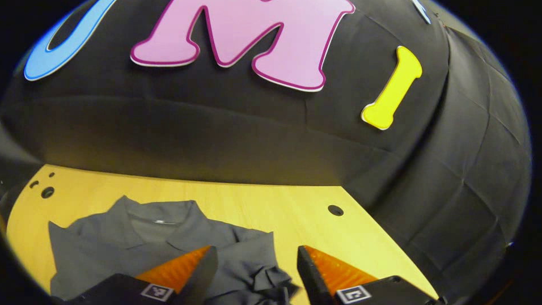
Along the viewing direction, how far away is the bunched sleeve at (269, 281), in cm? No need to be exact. Approximately 22 cm.
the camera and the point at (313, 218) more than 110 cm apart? no
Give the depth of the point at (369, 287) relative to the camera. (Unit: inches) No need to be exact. The point at (369, 287) sits about 2 in away.
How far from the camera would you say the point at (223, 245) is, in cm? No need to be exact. Maybe 28 cm.
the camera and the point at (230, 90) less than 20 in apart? yes
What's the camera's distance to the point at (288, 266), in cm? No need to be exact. Roughly 28 cm from the viewpoint.
